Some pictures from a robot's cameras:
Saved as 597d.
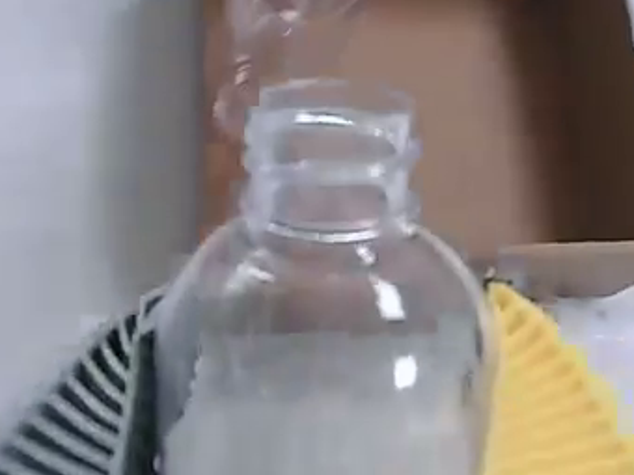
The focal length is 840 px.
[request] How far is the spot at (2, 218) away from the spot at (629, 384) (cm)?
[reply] 22.5 centimetres
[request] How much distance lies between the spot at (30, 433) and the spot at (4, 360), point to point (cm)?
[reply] 19.3 centimetres
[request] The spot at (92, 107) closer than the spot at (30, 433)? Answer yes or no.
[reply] no
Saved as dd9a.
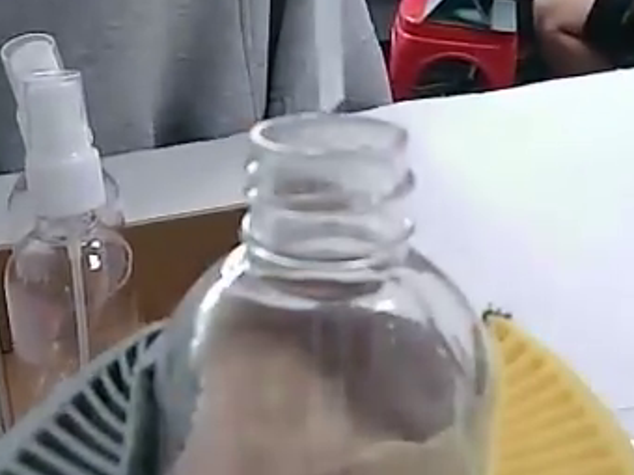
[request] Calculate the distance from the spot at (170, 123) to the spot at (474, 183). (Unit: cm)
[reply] 19.9 centimetres
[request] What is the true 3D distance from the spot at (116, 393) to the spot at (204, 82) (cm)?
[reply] 46.7 centimetres
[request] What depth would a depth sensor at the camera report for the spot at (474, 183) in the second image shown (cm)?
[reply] 52.8 centimetres
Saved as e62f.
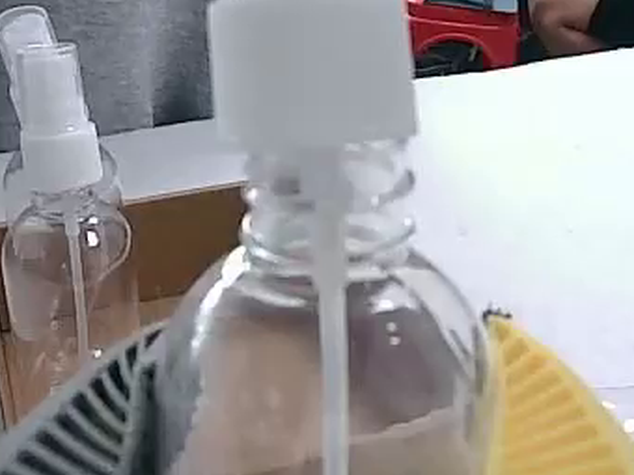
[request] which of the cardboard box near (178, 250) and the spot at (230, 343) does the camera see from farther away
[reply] the cardboard box near (178, 250)
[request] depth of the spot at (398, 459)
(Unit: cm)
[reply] 10.1 centimetres
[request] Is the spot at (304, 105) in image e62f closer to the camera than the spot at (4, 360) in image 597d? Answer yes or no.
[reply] yes
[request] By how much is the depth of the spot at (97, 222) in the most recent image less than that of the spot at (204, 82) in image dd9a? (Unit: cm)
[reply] 25.6 centimetres
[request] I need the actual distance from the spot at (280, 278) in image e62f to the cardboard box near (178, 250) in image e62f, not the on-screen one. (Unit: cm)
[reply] 29.4 centimetres
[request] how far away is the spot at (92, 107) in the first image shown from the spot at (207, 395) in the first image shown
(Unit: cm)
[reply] 22.7 centimetres
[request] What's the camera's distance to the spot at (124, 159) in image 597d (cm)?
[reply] 30.5 centimetres
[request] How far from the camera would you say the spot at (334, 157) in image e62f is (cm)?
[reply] 8.9 centimetres
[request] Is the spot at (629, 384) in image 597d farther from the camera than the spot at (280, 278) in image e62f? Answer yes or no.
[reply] yes
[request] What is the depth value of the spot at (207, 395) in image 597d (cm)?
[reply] 10.5 centimetres
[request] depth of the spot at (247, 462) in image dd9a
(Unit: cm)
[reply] 10.0 centimetres
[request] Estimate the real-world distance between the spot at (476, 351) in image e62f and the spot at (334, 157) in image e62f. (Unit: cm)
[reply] 3.4 centimetres
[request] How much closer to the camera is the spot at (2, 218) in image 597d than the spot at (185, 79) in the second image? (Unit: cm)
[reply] 24.6 centimetres
